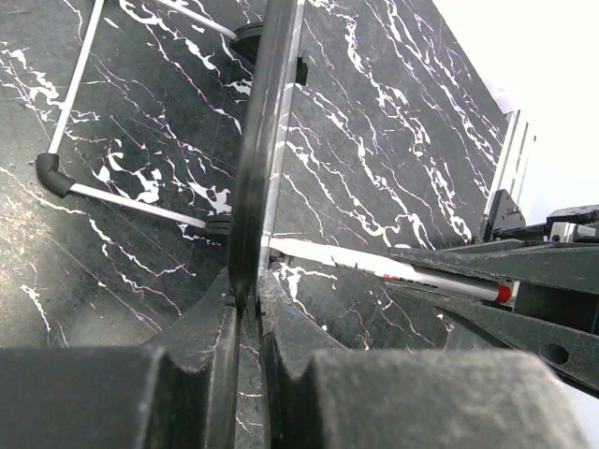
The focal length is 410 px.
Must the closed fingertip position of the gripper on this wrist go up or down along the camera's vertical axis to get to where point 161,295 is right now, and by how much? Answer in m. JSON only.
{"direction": "down", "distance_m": 0.024}

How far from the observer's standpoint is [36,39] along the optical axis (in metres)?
0.22

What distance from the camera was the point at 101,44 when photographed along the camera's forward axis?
0.820 ft

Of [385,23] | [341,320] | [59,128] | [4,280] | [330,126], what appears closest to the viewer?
[4,280]

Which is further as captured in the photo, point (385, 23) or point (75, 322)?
point (385, 23)

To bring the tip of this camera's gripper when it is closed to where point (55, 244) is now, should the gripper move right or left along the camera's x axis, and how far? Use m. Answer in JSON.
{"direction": "left", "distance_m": 0.114}

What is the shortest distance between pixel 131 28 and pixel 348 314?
0.897 ft

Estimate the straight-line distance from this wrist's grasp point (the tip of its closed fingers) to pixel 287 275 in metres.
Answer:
0.16

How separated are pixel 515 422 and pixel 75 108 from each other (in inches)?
10.35

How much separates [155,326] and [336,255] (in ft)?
0.38

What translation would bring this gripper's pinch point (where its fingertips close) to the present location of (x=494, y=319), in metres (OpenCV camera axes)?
(0.105, 0.023, 0.040)

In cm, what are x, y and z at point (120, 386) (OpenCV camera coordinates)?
(-1.4, 1.3, 3.0)

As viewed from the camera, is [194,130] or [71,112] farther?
[194,130]

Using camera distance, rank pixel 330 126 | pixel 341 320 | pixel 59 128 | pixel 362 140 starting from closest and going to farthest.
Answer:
pixel 59 128 → pixel 341 320 → pixel 330 126 → pixel 362 140

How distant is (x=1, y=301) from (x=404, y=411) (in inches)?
8.67

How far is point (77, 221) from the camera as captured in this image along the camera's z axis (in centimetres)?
21.7

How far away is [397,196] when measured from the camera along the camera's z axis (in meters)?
0.43

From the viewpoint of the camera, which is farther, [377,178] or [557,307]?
[377,178]

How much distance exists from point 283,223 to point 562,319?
186 millimetres

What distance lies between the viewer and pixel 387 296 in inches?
15.06

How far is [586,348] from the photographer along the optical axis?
166 millimetres

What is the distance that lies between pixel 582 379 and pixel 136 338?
0.21m

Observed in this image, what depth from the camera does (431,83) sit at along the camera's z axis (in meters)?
0.54

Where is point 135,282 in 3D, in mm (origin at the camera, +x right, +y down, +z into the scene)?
(-98, 34, 232)

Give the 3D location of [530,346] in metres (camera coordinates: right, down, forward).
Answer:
(0.096, 0.051, 0.179)

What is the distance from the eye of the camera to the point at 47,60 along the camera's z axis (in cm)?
22.5

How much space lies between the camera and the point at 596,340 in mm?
164
